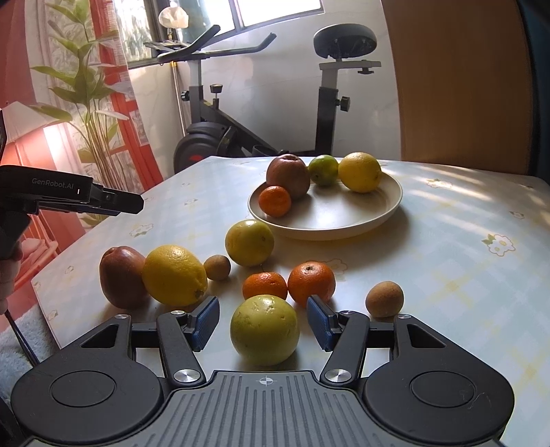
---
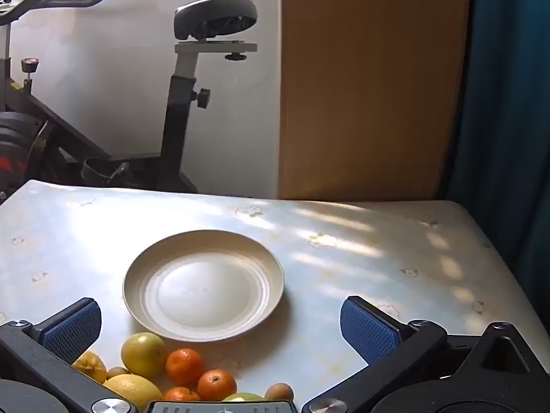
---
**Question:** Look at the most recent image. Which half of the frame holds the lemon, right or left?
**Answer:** left

